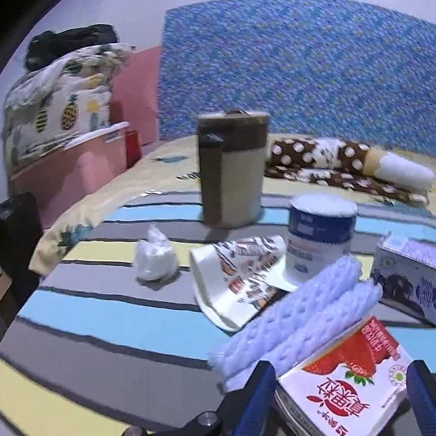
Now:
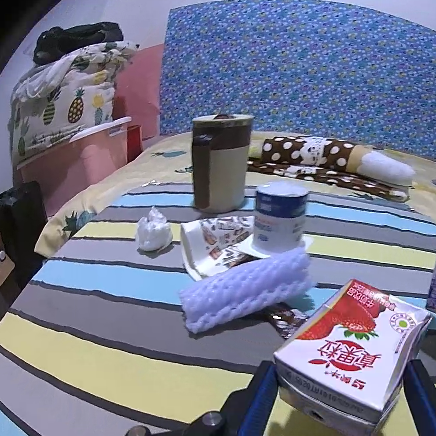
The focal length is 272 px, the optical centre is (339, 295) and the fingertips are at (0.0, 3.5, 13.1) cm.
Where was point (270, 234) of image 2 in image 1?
[311, 263]
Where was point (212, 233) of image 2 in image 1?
[231, 261]
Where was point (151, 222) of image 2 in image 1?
[151, 245]
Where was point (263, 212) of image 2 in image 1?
[302, 235]
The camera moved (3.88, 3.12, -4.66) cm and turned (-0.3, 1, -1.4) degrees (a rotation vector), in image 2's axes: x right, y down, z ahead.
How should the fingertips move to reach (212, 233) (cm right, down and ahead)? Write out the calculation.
In image 1: (231, 261)
Lens distortion: too large to triangulate
Depth by eye ≈ 23.9 cm
Right of the camera ≈ -12.4 cm
Down from the camera ≈ -6.1 cm
From the fingertips = (right, down, depth) - fingertips = (-12.4, -6.1, 23.9) - (0.0, 3.5, 13.1) = (-12.4, -9.6, 10.8) cm
Between the fingers? no
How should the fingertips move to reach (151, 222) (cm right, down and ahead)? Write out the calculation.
In image 1: (151, 245)
Lens distortion: too large to triangulate
Depth by eye ≈ 23.6 cm
Right of the camera ≈ -20.6 cm
Down from the camera ≈ -8.0 cm
From the fingertips = (right, down, depth) - fingertips = (-20.6, -8.0, 23.6) - (0.0, 3.5, 13.1) = (-20.6, -11.5, 10.5) cm
Between the fingers? no
